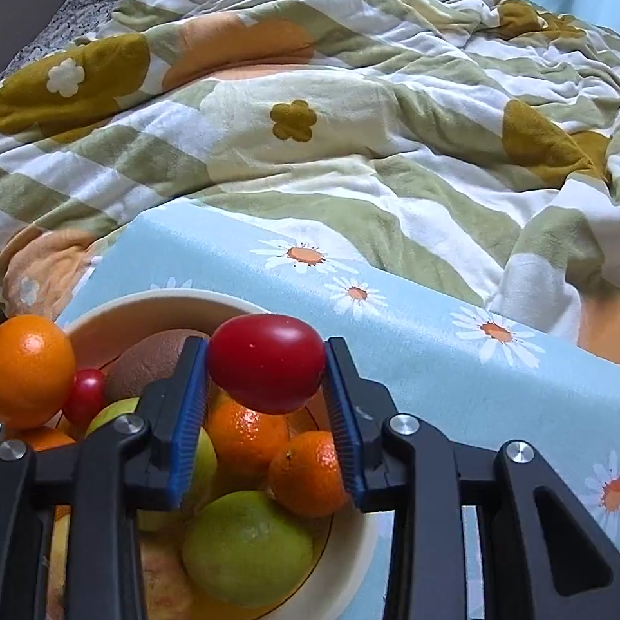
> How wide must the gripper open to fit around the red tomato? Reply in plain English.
I'd estimate 34 millimetres.
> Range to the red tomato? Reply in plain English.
103 millimetres, roughly.
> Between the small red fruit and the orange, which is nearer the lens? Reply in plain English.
The orange, by the look of it.
